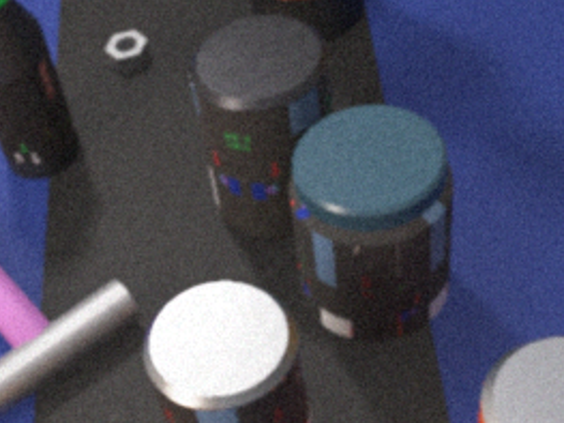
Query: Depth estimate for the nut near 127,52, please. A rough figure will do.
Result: approximately 0.76 m
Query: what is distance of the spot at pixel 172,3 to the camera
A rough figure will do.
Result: approximately 0.81 m
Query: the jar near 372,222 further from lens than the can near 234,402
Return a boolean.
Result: true
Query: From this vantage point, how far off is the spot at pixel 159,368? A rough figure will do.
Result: approximately 0.45 m
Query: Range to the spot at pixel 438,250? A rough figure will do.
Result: approximately 0.56 m
